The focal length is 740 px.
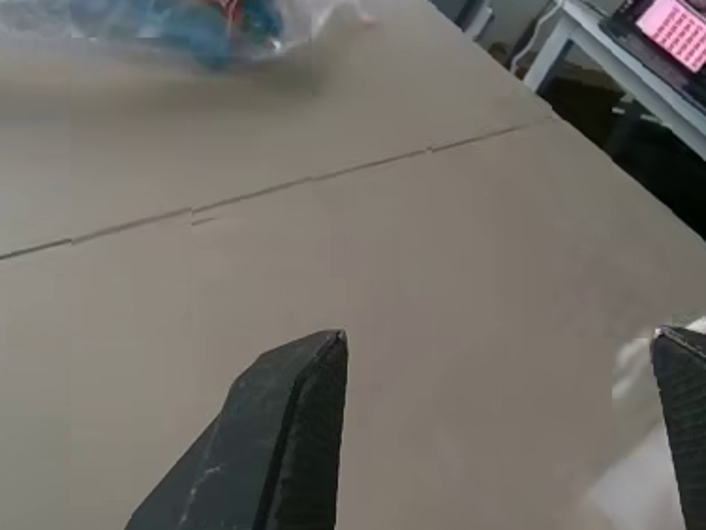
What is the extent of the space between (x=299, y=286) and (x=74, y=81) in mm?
109

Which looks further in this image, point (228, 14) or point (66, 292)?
point (228, 14)

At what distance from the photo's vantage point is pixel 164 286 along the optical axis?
23.0 centimetres

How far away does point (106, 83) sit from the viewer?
288 millimetres

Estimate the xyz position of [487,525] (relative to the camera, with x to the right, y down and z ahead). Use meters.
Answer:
(0.042, 0.082, 0.225)

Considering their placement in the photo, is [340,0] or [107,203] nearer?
[107,203]

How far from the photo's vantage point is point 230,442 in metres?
0.071

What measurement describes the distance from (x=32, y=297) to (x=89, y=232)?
0.035 meters

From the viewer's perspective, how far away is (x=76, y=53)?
0.287m

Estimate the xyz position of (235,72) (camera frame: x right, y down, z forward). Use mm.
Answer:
(-54, -90, 357)

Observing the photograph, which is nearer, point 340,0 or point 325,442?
point 325,442

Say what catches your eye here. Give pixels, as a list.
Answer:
- laptop (705, 15)

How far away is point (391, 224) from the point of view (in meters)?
0.333

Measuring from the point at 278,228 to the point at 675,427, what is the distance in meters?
0.208

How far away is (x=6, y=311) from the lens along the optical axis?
0.193 metres

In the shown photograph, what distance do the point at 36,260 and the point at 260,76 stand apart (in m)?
0.187

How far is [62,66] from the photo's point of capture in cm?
27.8

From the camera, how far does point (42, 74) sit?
26.9 cm
